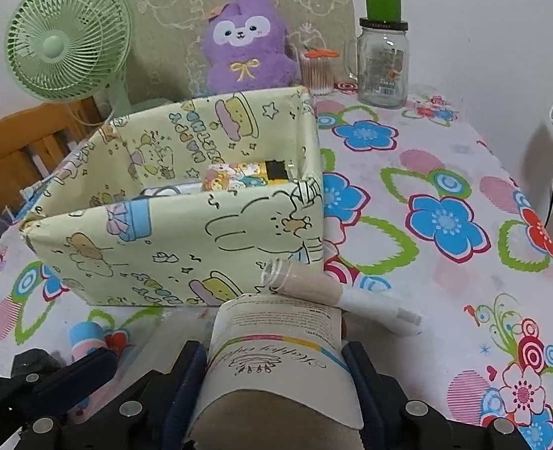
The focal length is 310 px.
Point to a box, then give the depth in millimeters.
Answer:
[184,246], 160 millimeters

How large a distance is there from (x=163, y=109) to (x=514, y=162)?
30.11 inches

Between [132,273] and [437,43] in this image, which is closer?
[132,273]

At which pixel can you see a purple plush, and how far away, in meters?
(247, 46), 0.416 meters

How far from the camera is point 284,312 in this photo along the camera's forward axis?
0.128 m

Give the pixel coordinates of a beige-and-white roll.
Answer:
(339, 292)

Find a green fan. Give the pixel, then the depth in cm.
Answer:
(66, 44), 29.7 cm

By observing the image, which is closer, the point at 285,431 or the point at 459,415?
the point at 285,431

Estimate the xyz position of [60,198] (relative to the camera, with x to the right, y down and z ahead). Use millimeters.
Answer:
(-164, -27, 196)

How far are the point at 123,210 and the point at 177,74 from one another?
0.523 m

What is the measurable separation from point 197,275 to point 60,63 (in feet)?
1.298

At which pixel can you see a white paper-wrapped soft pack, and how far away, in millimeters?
(275, 377), 81 millimeters

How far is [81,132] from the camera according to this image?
593 millimetres

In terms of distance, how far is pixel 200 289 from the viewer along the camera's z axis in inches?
7.42

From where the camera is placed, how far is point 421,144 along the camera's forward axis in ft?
1.138

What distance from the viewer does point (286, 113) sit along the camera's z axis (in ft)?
0.845

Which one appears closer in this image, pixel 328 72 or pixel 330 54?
pixel 330 54

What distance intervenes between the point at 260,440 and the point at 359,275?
14.6cm

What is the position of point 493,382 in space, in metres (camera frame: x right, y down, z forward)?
(0.139, 0.093, 0.141)

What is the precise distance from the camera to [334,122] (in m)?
0.405

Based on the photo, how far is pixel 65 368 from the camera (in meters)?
0.106

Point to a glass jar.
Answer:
[384, 60]

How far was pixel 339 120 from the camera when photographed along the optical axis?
410 millimetres
